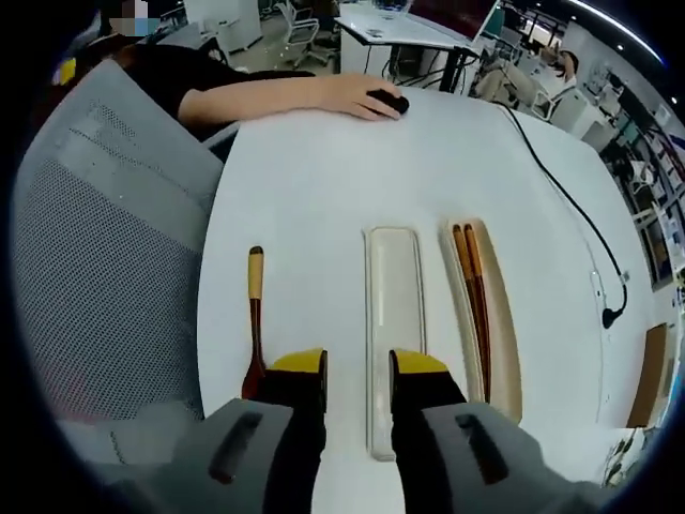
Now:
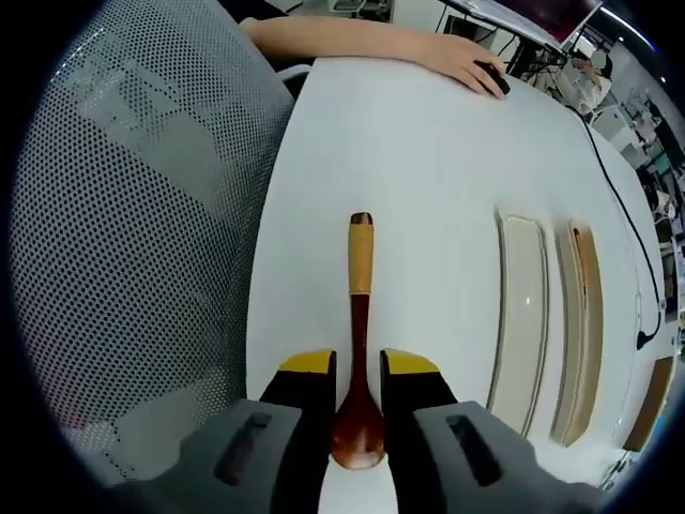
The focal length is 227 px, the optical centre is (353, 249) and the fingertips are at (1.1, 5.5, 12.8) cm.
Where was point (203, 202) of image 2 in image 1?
[174, 241]
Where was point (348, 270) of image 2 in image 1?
[248, 285]
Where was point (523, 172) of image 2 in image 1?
[404, 186]
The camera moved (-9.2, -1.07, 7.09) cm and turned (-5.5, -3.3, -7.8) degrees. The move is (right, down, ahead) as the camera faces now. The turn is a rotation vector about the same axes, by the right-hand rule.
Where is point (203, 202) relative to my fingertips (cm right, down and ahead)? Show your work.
In image 1: (174, 241)
Lens distortion: too large to triangulate
Depth ~ 13.7 cm
Right of the camera ~ -11.0 cm
Down from the camera ~ -3.4 cm
Offset = (right, down, depth) - fingertips = (-11.0, -3.4, 13.7) - (1.1, 5.5, 12.8) = (-12.1, -8.9, 0.9) cm
Between the fingers? no
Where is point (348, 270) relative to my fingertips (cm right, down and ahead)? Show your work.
In image 1: (248, 285)
Lens distortion: too large to triangulate
Depth ~ 14.2 cm
Right of the camera = (x - centre x) * depth / focal length = (348 - 353) * 14.2 / 227 = -0.3 cm
Down from the camera = (y - centre y) * depth / focal length = (270 - 249) * 14.2 / 227 = 1.3 cm
Offset = (right, down, depth) - fingertips = (-0.3, 1.3, 14.2) - (1.1, 5.5, 12.8) = (-1.4, -4.2, 1.4) cm
Between the fingers? no
